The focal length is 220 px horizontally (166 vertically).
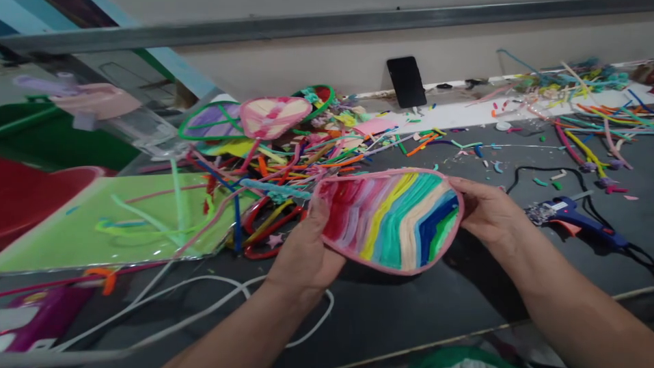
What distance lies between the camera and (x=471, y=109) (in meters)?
0.48

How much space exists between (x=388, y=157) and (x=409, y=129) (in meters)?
0.13

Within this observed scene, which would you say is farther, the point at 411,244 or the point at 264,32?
the point at 264,32

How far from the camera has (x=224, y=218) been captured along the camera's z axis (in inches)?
18.51

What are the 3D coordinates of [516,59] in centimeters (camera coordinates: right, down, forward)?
(48.2, -44.5, 39.9)

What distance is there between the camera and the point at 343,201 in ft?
0.92

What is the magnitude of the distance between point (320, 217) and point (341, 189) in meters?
0.05

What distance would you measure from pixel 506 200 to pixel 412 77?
485mm

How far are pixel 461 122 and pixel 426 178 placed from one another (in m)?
0.34

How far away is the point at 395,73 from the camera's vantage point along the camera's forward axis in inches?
19.53

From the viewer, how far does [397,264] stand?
0.905 feet

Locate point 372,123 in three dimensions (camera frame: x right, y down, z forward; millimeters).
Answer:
(105, -201, 536)

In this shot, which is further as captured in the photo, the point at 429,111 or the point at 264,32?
the point at 429,111

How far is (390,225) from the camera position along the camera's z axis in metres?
0.28

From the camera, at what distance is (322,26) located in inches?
15.69

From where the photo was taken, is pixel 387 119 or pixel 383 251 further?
pixel 387 119

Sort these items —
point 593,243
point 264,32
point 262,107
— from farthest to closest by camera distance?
point 262,107 > point 264,32 > point 593,243

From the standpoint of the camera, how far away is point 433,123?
18.75 inches

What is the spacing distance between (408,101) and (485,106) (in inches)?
8.83

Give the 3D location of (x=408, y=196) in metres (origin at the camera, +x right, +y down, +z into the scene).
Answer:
(0.098, 0.024, 0.266)

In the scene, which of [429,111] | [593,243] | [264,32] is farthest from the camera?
[429,111]

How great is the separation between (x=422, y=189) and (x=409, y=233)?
0.08m

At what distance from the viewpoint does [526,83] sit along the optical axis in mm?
427
